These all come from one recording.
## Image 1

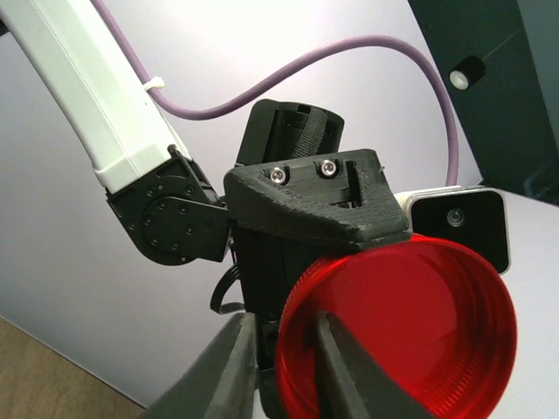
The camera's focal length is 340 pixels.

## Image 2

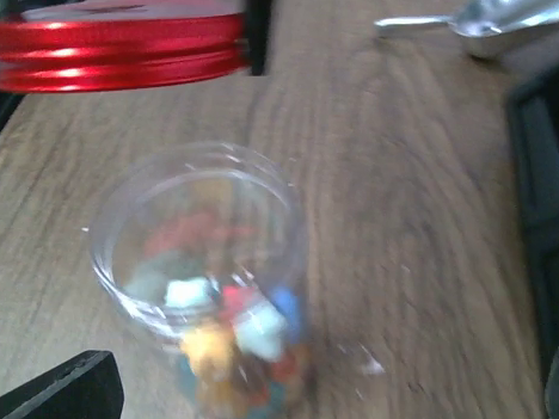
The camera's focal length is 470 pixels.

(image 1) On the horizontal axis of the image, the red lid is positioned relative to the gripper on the right.
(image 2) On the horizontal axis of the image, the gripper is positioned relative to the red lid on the right.
